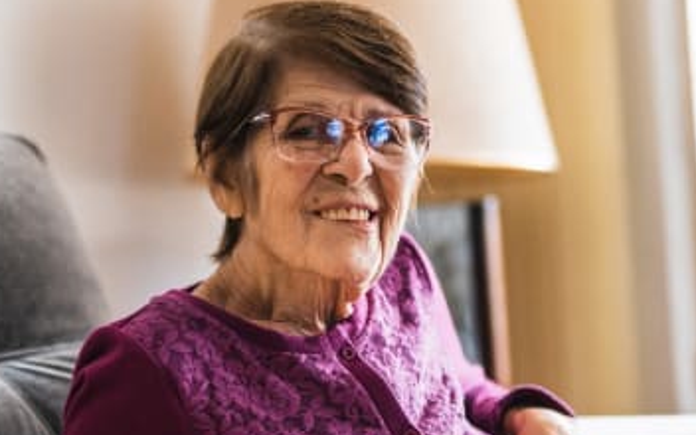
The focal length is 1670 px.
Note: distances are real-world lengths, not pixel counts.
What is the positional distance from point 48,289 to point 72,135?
726 mm

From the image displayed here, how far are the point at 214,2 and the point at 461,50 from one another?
14.9 inches

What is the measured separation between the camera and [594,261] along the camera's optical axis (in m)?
2.99

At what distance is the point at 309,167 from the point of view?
153 centimetres

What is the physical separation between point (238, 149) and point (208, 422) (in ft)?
0.97

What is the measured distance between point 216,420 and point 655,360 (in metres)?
1.69

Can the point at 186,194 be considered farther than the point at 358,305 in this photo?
Yes

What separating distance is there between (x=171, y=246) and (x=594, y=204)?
0.78 meters

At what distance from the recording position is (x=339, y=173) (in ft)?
5.04

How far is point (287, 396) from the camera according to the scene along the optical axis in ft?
4.78

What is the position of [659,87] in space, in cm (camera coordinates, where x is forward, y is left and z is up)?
(296, -55, 23)

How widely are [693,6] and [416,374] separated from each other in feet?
5.21

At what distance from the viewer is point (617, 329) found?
298cm

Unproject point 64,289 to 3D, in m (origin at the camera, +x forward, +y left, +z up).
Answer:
(1.80, 0.31, -0.08)

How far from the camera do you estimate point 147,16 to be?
2.68 meters

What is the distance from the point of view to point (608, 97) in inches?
118

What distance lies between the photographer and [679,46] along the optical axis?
9.78 ft

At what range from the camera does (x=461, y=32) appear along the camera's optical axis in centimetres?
251

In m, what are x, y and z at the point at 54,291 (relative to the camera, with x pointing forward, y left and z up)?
(1.79, 0.31, -0.08)

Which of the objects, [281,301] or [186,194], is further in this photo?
[186,194]

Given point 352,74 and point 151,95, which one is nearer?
point 352,74
